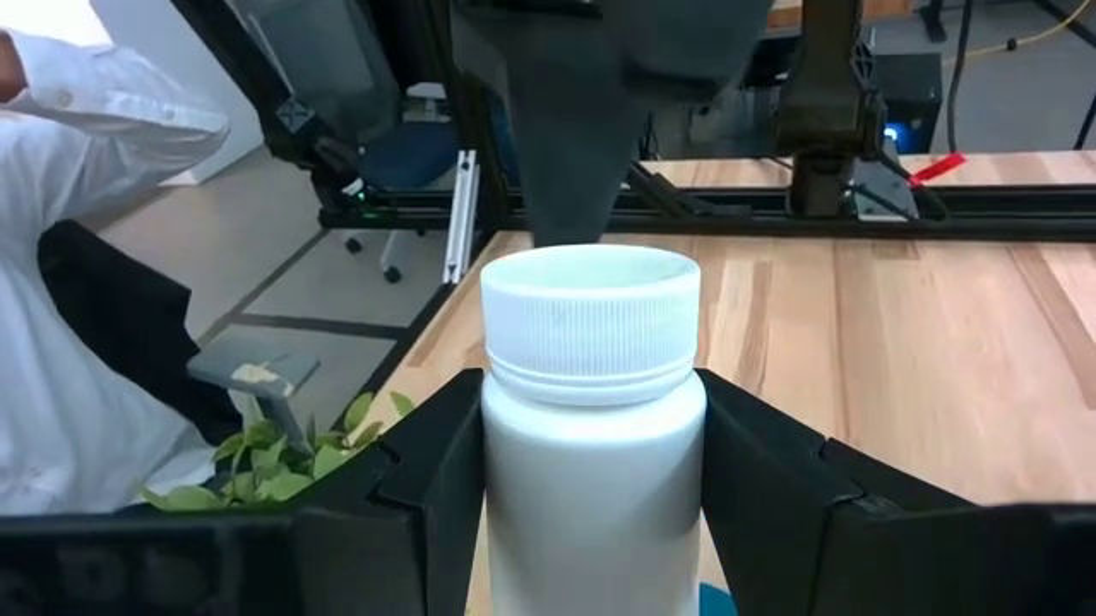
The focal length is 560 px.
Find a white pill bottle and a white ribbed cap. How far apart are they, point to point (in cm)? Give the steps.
White pill bottle: pixel (595, 401), depth: about 7.7 cm
White ribbed cap: pixel (591, 305), depth: about 7.3 cm
Difference in the image plane: about 1.3 cm
Depth difference = 7.7 - 7.3 = 0.4 cm
Total distance = sqrt(difference in the image plane^2 + depth difference^2) = sqrt(1.3^2 + 0.4^2) = 1.4 cm
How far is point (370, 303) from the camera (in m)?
2.11
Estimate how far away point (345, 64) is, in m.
2.28
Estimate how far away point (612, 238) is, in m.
0.62
